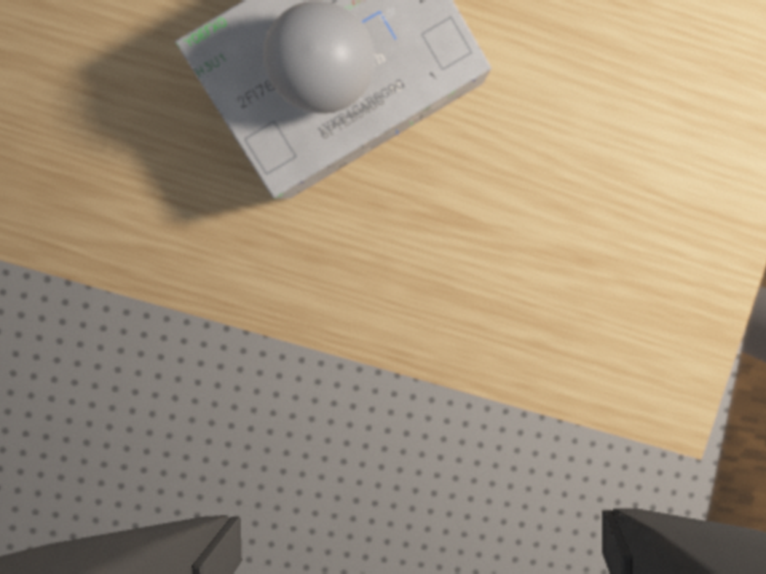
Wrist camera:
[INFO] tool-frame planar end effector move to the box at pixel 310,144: Left 83 millimetres, up 93 millimetres.
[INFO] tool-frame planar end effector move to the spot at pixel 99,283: Left 226 millimetres, up 11 millimetres.
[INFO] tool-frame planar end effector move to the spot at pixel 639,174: Right 116 millimetres, up 79 millimetres.
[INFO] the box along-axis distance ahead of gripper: 332 millimetres.
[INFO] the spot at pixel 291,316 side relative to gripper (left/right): Left.
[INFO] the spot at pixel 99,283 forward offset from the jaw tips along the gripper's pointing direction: 386 millimetres.
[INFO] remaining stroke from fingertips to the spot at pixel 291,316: 394 millimetres.
